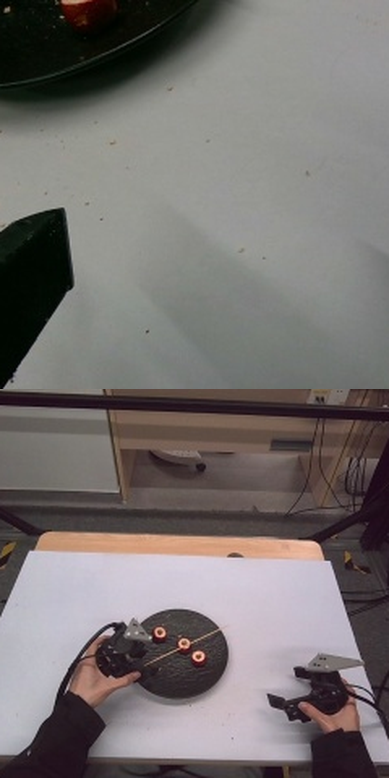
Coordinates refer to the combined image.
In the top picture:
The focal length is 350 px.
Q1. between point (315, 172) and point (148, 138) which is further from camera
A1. Point (148, 138) is farther.

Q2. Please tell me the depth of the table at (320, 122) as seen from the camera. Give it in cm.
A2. The camera is 14.1 cm from the table at (320, 122).

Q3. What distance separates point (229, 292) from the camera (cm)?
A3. Looks like 11.3 cm.

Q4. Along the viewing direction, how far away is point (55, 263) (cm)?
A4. Roughly 8.2 cm.

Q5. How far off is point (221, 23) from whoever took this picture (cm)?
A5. Maybe 19.4 cm.

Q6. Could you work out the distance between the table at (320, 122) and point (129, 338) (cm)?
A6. Close to 10.8 cm.

